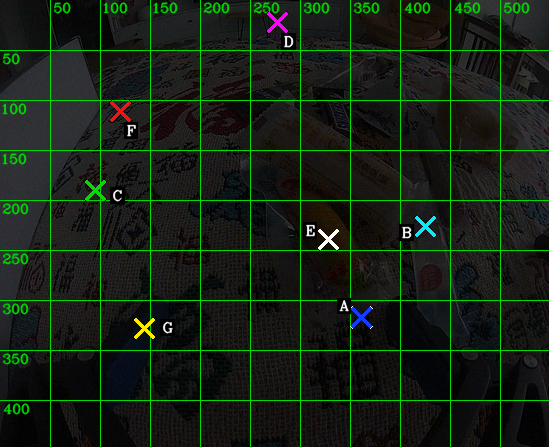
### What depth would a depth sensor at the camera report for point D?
Looks like 1.890 m.

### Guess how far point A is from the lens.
0.105 m or so.

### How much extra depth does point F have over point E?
0.115 m farther.

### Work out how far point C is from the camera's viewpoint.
Maybe 0.154 m.

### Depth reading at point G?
Point G sits about 0.082 m away.

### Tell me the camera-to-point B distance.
Roughly 0.124 m.

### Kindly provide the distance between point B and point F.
It's about 0.294 m.

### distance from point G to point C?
I'd say 0.125 m.

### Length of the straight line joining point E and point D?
Best guess: 2.598 m.

